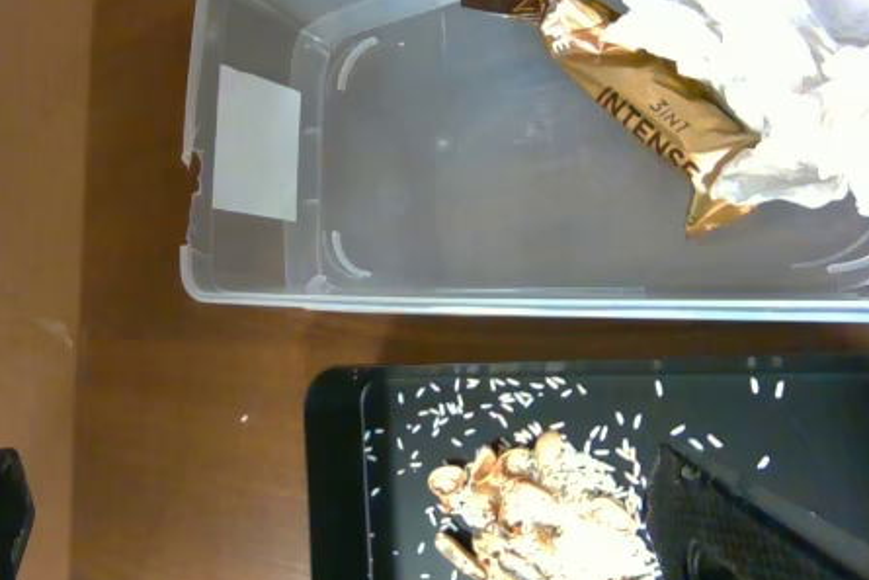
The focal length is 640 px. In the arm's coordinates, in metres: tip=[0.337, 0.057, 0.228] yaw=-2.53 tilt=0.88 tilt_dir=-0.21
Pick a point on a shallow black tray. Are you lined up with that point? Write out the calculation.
Shallow black tray: pixel (362, 430)
Where the gripper would land, going straight down: (680, 396)
Error right in the picture ≈ -0.170 m
Error up in the picture ≈ -0.028 m
Picture right, in the arm's axes = (cos(yaw), sin(yaw)) = (cos(-2.53), sin(-2.53)) = (-0.819, -0.574)
Picture up, in the arm's axes = (-sin(yaw), cos(yaw)) = (0.574, -0.819)
Move = error right × picture right + error up × picture up = -0.170 × (-0.819, -0.574) + (-0.028) × (0.574, -0.819) = (0.123, 0.121) m
Goal = tip + move = (0.337, 0.057) + (0.123, 0.121) = (0.460, 0.178) m
Length of the move = √(0.123² + 0.121²) = 0.173 m
Lined up (within 0.02 m)? 0.173 ≥ 0.02, so no
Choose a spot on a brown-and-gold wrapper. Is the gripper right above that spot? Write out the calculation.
Brown-and-gold wrapper: pixel (635, 88)
Where the gripper would land, going straight down: (680, 396)
Error right in the picture ≈ -0.003 m
Error up in the picture ≈ 0.129 m
Picture right, in the arm's axes = (cos(yaw), sin(yaw)) = (cos(-2.53), sin(-2.53)) = (-0.819, -0.574)
Picture up, in the arm's axes = (-sin(yaw), cos(yaw)) = (0.574, -0.819)
Move = error right × picture right + error up × picture up = -0.003 × (-0.819, -0.574) + 0.129 × (0.574, -0.819) = (0.077, -0.104) m
Goal = tip + move = (0.337, 0.057) + (0.077, -0.104) = (0.414, -0.047) m
Length of the move = √(0.077² + (-0.104)²) = 0.129 m
Lined up (within 0.02 m)? 0.129 ≥ 0.02, so no
